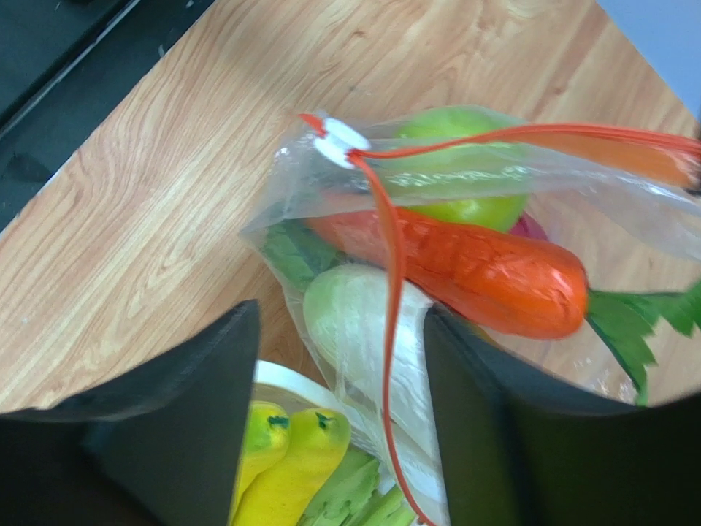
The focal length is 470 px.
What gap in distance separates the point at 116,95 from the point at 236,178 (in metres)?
0.088

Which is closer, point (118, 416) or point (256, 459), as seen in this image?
point (118, 416)

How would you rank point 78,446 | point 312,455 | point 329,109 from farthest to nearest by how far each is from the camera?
1. point 329,109
2. point 312,455
3. point 78,446

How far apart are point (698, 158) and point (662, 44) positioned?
0.494m

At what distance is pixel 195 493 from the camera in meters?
0.089

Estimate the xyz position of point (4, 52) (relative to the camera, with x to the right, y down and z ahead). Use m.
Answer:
(-0.195, -0.119, 0.257)

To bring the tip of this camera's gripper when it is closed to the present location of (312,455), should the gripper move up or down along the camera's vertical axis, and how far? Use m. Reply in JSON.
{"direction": "down", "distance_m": 0.062}

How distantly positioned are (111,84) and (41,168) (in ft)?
0.217

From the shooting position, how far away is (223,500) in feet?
0.358

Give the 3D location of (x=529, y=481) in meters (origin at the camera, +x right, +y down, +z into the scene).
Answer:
(0.024, 0.030, 0.064)

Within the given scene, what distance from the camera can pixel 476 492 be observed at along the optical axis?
9.0 centimetres

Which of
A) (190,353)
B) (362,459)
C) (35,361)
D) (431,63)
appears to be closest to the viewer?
(190,353)

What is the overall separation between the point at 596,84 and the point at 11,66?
1.536 feet

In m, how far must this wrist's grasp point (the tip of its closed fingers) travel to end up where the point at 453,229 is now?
0.074

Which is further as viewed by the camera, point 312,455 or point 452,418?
point 312,455

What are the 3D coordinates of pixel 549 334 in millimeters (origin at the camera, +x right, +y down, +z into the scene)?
(76, 27, 181)

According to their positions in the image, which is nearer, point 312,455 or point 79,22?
point 312,455

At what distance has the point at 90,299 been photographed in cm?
26.8

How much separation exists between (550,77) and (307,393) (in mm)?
365

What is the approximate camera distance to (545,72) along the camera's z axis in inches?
16.65

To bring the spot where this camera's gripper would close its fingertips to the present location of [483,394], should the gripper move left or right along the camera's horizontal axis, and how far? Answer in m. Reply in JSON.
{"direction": "right", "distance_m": 0.028}

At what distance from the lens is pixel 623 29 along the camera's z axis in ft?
1.560

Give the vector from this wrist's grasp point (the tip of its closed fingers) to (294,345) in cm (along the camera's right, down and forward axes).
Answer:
(-3.3, 3.9, 16.4)

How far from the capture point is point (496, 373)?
9.0cm

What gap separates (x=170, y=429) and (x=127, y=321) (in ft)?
0.734

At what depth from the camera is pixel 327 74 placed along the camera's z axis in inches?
13.31

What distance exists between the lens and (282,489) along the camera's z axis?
7.62 inches
